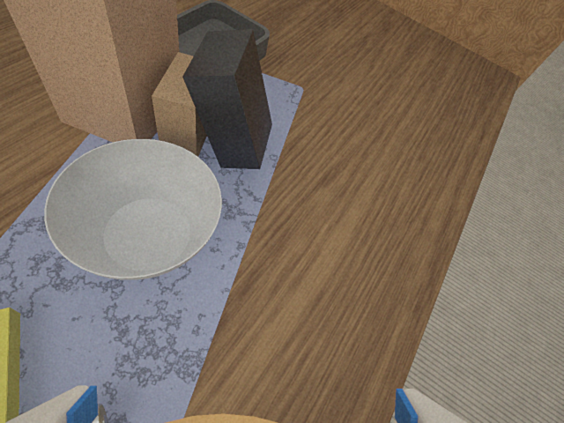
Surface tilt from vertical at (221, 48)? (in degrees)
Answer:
Approx. 71°
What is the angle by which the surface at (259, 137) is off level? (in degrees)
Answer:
Approx. 71°
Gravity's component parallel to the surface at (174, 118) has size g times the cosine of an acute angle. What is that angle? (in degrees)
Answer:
Approx. 0°
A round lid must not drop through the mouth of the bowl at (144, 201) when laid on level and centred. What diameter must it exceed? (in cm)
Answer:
Approx. 13 cm
